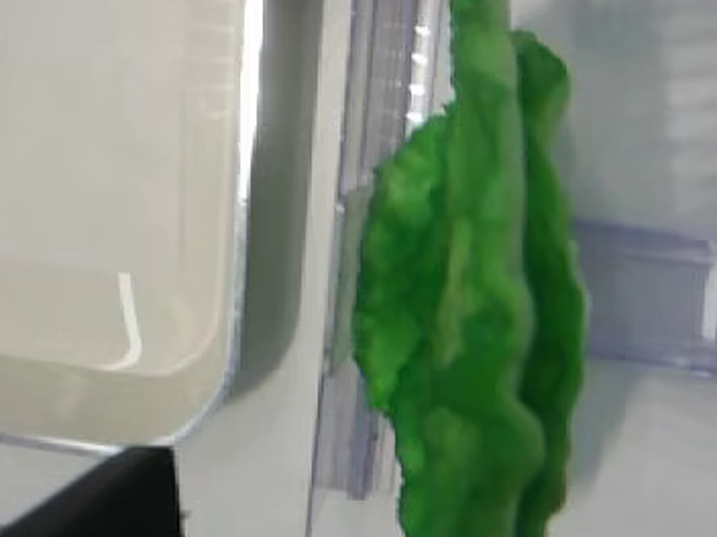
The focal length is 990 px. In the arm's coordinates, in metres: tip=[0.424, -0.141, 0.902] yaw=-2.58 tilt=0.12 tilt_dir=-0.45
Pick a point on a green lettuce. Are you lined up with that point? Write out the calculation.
Green lettuce: pixel (463, 438)
Where the gripper would land: (497, 510)
Gap right in the picture ≈ -0.004 m
Gap up in the picture ≈ 0.009 m
Picture right, in the arm's axes = (cos(yaw), sin(yaw)) = (cos(-2.58), sin(-2.58)) = (-0.846, -0.533)
Picture up, in the arm's axes = (-sin(yaw), cos(yaw)) = (0.533, -0.846)
Move = gap right * picture right + gap up * picture up = -0.004 * (-0.846, -0.533) + 0.009 * (0.533, -0.846) = (0.008, -0.005) m
Goal = tip + move = (0.424, -0.141) + (0.008, -0.005) = (0.432, -0.146) m
Length of the move = sqrt(0.008^2 + (-0.005)^2) = 0.009 m
Lined up (within 0.02 m)? 0.009 < 0.02, so yes
